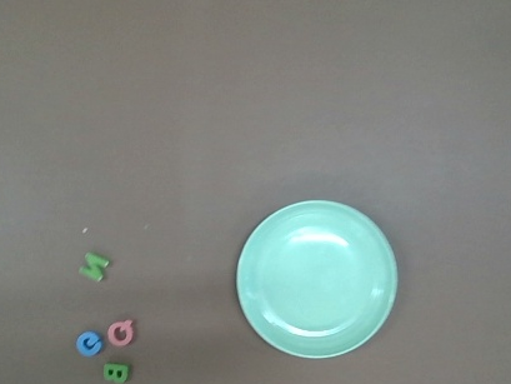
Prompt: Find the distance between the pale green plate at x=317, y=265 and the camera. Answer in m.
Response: The camera is 0.624 m from the pale green plate at x=317, y=265.

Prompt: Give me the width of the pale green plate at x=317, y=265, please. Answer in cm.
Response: It's about 19.8 cm across.

